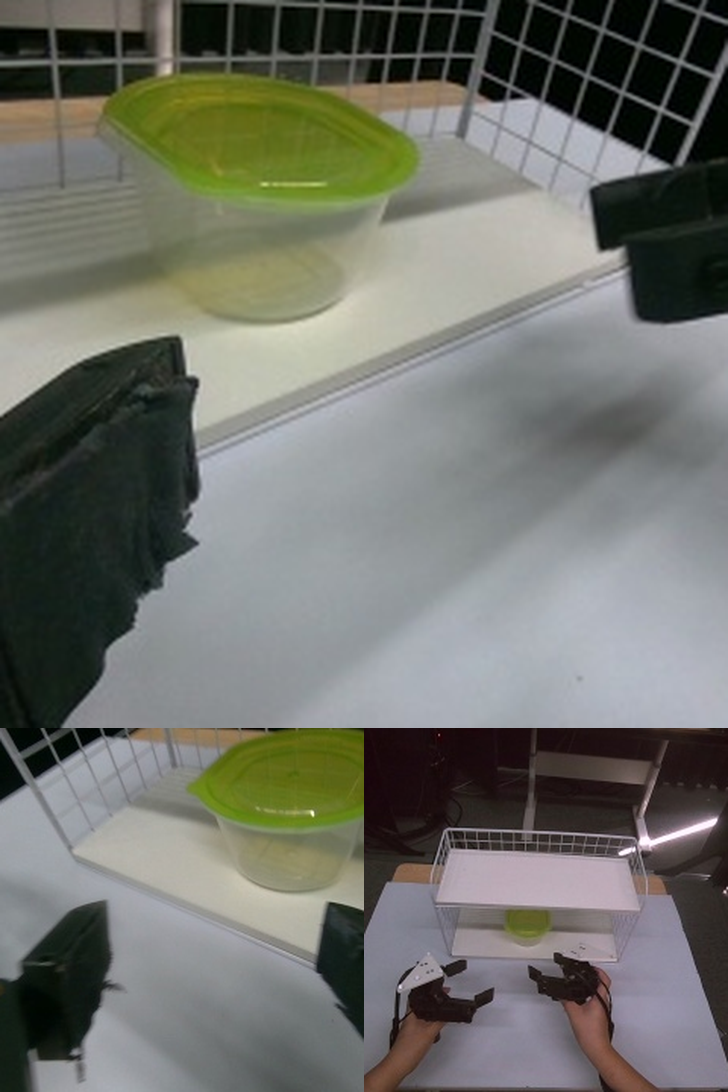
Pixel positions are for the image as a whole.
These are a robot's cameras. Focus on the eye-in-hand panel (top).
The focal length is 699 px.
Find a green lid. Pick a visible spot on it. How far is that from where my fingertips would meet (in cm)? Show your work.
Where the fingertips would meet: pixel (527, 390), depth ≈ 11.4 cm
Green lid: pixel (261, 165), depth ≈ 27.1 cm
Forward = object depth − fingertip depth = 27.1 − 11.4 = 15.7 cm
Right of the fingertips ≈ -9.0 cm
Down from the fingertips ≈ -7.7 cm
Total distance = √(forward² + right² + down²) = √(15.7² + (-9.0)² + (-7.7)²) = 19.7 cm
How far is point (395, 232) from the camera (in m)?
0.346
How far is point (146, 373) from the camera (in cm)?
7.9
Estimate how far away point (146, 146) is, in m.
0.228
